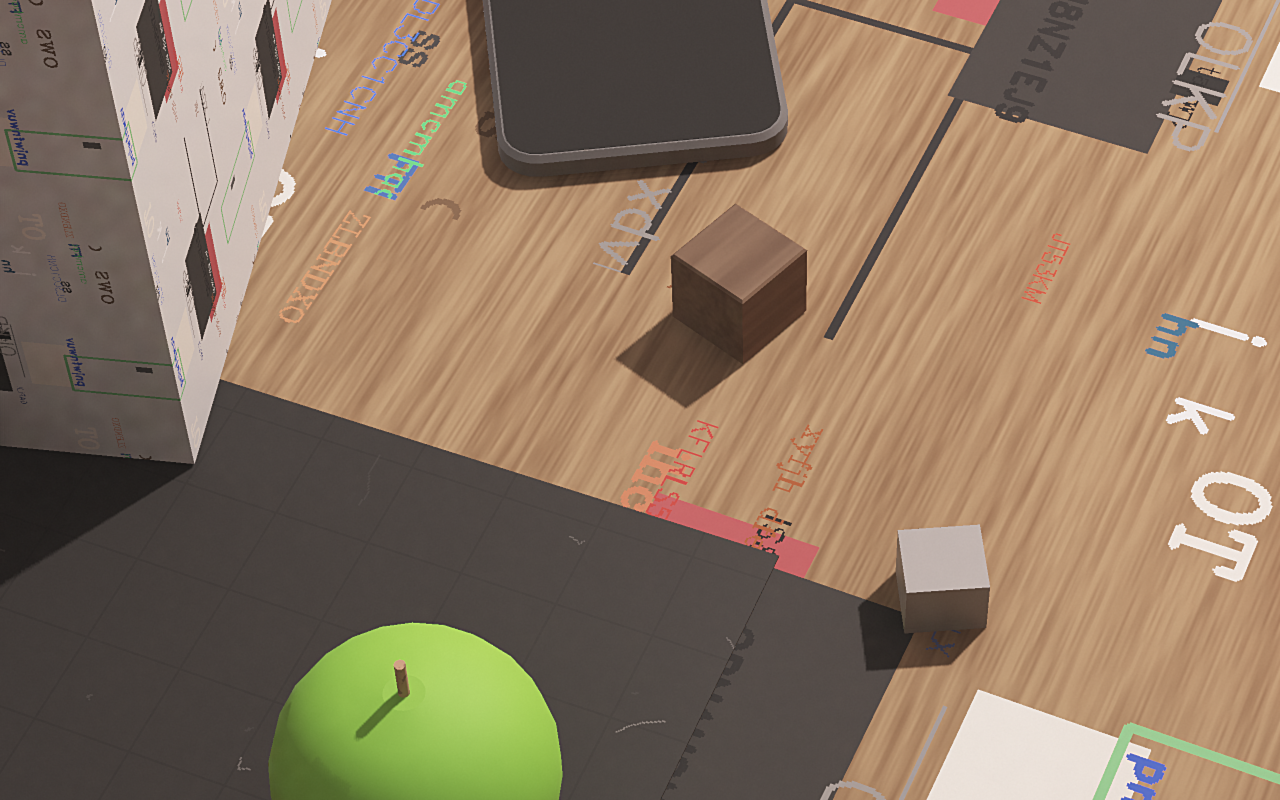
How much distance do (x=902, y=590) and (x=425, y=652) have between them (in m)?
0.125

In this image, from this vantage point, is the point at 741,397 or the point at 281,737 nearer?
the point at 281,737

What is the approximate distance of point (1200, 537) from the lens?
75.2cm

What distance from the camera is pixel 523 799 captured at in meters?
0.663

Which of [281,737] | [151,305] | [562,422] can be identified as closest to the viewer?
[281,737]

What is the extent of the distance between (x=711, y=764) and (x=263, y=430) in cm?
14.7

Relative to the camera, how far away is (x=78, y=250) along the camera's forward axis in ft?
2.357

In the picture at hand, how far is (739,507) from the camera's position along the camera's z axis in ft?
2.501

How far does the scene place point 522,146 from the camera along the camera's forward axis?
2.723ft

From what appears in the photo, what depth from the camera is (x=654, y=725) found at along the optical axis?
0.722m

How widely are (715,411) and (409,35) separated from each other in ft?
0.518

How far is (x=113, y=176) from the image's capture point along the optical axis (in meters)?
0.697

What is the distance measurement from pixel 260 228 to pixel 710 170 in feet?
0.388

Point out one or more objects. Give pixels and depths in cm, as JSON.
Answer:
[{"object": "block", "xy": [942, 579], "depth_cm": 72.7}]

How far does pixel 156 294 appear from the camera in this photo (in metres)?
0.726

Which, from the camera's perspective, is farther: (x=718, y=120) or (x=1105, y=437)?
(x=718, y=120)

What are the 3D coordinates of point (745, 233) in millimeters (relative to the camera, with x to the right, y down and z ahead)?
(26, -41, 787)

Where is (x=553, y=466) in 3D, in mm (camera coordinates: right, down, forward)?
(-21, 16, 772)
